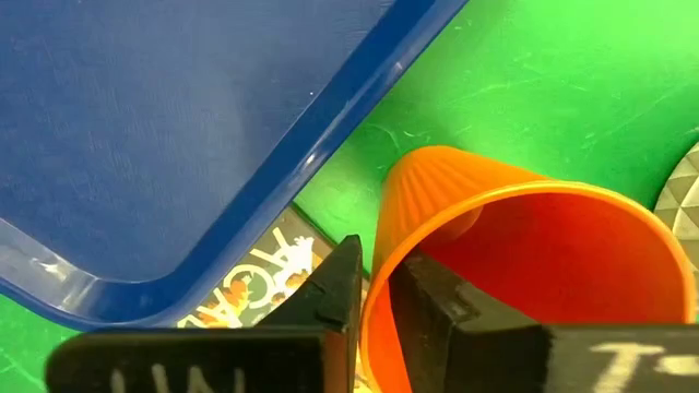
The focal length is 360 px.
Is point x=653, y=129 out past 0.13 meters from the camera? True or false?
true

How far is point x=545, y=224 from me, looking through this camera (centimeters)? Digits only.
13.3

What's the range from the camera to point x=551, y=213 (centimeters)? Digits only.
12.9

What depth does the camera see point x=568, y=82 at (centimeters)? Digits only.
16.8

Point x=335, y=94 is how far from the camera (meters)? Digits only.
0.164

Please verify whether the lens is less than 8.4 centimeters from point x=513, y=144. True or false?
false

